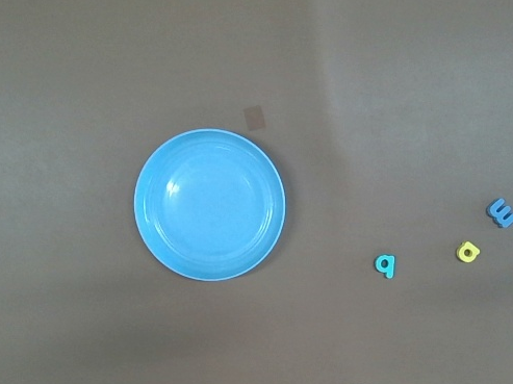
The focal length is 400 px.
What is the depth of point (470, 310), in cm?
55.8
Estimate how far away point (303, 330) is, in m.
0.57
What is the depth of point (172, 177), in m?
0.54
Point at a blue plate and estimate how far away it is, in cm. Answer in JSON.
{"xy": [210, 204], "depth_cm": 54.4}
